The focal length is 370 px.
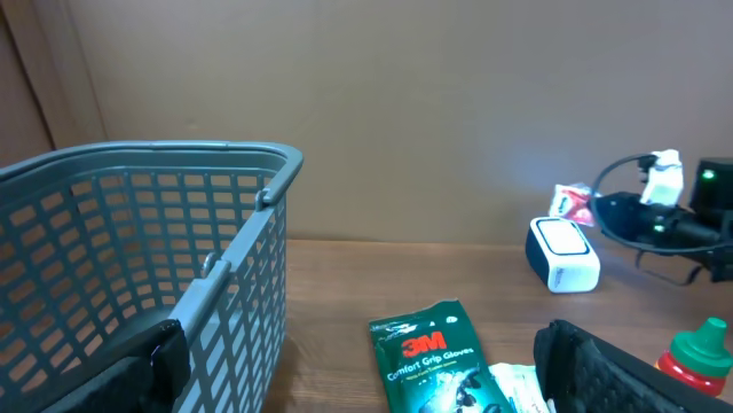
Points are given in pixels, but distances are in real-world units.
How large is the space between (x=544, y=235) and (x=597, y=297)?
0.129m

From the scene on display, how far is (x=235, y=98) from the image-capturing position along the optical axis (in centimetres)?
68.7

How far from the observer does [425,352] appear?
1.556ft

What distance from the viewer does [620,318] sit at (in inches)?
22.51

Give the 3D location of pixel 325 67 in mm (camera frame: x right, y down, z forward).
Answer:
(-73, -245, 651)

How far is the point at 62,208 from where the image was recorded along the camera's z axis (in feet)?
1.403

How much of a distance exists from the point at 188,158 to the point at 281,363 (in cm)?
29.3

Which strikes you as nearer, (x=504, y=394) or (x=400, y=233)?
(x=504, y=394)

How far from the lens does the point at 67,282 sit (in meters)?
0.447

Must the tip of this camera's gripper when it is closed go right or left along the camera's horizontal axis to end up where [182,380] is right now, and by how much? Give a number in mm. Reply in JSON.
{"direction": "left", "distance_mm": 46}

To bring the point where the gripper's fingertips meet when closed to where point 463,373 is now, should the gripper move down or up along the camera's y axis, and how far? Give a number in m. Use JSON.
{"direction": "down", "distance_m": 0.160}

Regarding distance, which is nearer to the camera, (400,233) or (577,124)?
(577,124)

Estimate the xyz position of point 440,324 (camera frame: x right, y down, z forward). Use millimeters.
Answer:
(101, 161, 514)

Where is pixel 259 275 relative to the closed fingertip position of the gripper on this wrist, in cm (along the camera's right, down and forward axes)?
(-9.0, 2.4, 21.9)

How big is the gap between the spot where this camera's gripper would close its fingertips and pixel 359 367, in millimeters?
439

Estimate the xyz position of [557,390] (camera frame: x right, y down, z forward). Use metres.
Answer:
(0.046, 0.045, 0.090)

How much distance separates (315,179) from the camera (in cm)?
74.6

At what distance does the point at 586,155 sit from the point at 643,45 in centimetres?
19.3

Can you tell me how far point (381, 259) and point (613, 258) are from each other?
17.74 inches

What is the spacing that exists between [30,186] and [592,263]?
0.776 m

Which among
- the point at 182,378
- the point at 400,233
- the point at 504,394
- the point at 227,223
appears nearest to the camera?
the point at 182,378

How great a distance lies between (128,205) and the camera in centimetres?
49.2

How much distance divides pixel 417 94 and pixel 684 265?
598 millimetres

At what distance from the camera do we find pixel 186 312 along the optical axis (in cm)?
19.3

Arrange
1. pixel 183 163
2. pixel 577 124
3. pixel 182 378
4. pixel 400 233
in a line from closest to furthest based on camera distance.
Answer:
pixel 182 378
pixel 183 163
pixel 577 124
pixel 400 233

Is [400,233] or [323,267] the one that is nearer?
[323,267]

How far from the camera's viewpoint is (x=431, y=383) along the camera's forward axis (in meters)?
0.433
